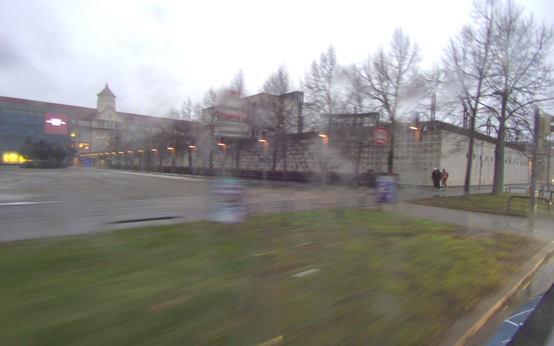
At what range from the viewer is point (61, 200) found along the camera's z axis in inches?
388

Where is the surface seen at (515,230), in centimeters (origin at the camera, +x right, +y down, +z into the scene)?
(605, 140, 769)

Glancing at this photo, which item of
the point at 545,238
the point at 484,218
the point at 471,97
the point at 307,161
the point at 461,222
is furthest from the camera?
the point at 307,161

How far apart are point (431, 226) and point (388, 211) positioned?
7.30 feet

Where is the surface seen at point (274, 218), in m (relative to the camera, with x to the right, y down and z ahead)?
(-0.08, 1.12, 7.60)

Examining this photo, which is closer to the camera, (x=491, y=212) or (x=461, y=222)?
(x=461, y=222)

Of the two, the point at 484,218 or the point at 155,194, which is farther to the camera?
the point at 155,194

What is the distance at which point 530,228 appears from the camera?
27.0ft

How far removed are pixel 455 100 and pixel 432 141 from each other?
47.6ft

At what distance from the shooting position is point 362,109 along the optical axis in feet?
66.8

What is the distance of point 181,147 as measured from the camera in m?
53.1

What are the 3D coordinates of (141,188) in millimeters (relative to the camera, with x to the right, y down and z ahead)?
(-7064, 794, 15563)

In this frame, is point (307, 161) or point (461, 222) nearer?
point (461, 222)

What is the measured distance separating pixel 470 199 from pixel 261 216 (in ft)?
38.5

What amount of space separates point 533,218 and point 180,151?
42.3 m

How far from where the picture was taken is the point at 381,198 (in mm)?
10056

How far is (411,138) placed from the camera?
103ft

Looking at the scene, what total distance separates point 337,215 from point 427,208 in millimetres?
4635

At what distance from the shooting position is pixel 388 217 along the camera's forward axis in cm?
878

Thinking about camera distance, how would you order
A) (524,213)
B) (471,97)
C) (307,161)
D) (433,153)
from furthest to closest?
(307,161) → (433,153) → (471,97) → (524,213)

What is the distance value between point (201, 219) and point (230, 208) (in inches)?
98.1

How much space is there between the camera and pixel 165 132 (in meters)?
58.3

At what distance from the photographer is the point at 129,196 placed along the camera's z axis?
1150cm
